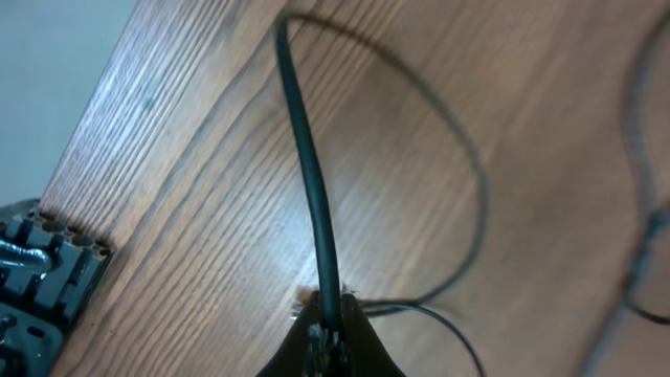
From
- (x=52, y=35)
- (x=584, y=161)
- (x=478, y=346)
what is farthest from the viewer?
(x=478, y=346)

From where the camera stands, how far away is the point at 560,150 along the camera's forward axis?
260mm

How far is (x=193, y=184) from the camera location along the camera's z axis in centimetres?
24.1

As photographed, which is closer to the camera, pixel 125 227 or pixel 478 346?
pixel 125 227

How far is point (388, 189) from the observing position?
0.833ft

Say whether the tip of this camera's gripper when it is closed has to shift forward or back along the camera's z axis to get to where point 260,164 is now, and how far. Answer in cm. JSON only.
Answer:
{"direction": "forward", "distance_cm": 14.7}

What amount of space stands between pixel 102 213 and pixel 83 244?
0.083 ft

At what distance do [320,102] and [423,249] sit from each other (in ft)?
0.450

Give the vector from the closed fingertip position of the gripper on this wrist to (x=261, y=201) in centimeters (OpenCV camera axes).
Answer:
(-5.4, -2.5, 15.2)

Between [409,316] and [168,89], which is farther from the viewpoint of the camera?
[409,316]

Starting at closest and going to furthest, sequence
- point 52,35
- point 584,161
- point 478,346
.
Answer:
point 52,35 < point 584,161 < point 478,346

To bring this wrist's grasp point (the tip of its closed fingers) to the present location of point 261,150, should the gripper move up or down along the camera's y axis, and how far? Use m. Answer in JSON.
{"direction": "up", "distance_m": 0.061}

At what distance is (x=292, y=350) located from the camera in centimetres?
6.2

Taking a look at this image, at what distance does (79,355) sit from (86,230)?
10.3cm

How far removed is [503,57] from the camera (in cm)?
24.1

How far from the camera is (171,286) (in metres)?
0.255

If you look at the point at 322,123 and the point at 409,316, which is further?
the point at 409,316

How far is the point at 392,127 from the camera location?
24.4cm

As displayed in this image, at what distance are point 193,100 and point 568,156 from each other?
0.281 metres

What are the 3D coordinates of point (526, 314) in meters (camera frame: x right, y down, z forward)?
(0.162, 0.107, 0.288)

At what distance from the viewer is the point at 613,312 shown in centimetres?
29.5

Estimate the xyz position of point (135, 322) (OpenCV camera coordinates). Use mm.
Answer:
(-154, 102, 259)

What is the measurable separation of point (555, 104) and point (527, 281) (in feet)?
0.470

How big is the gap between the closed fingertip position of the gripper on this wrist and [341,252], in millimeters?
167

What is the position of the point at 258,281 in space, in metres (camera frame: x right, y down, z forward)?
(-0.060, 0.070, 0.261)

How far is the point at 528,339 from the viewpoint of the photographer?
29.4 cm

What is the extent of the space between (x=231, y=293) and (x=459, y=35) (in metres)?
0.251
